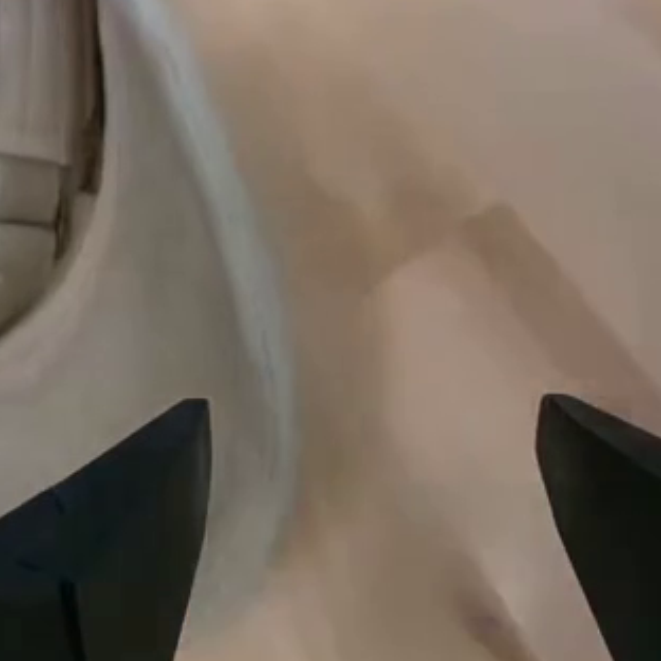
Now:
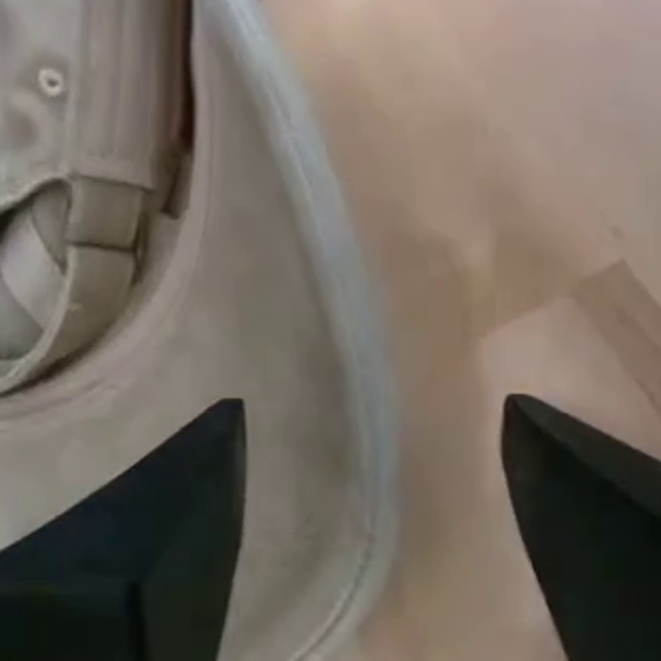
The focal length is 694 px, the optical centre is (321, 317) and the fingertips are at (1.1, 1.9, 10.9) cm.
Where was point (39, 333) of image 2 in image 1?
out of view
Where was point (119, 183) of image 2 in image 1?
[35, 160]
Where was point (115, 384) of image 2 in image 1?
[39, 352]
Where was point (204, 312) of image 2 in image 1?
[120, 277]
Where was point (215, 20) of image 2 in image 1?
out of view
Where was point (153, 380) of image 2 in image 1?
[74, 345]
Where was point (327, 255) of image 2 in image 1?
[224, 219]
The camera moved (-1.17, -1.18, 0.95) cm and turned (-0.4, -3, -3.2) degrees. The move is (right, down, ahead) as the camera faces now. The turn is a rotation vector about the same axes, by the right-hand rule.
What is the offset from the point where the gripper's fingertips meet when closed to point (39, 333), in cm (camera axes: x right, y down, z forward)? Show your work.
Same point in image 1: out of view, so can't triangulate
Depth ~ 17.0 cm
Right of the camera = (x - centre x) * depth / focal length = (39 - 321) * 17.0 / 694 = -6.9 cm
Down from the camera = (y - centre y) * depth / focal length = (333 - 317) * 17.0 / 694 = 0.4 cm
From the fingertips = (right, down, depth) - fingertips = (-6.9, 0.4, 17.0) - (1.1, 1.9, 10.9) = (-8.0, -1.5, 6.1) cm
Between the fingers? no
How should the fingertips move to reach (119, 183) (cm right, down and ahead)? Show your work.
Same point in image 1: (35, 160)
Lens distortion: small
Without the rotation = (35, 160) rotated by (0.4, 3, 3.2) degrees = (85, 144)
Disparity in y = 144 - 183 = -39 px
Pixels from centre = 144 - 317 = -173 px
Depth = (focal length * move down - pixels from centre * move ahead) / disparity = (694 * (-1.18) - (-173) * 0.95) / (-39) = (-818.92 - (-164.35)) / (-39) = -654.57 / (-39) = 16.8 cm
Right of the camera = (x - centre x) * depth / focal length = (119 - 321) * 16.8 / 694 = -4.9 cm
Down from the camera = (y - centre y) * depth / focal length = (183 - 317) * 16.8 / 694 = -3.2 cm
From the fingertips = (right, down, depth) - fingertips = (-4.9, -3.2, 16.8) - (1.1, 1.9, 10.9) = (-6.0, -5.1, 5.9) cm
Between the fingers? no
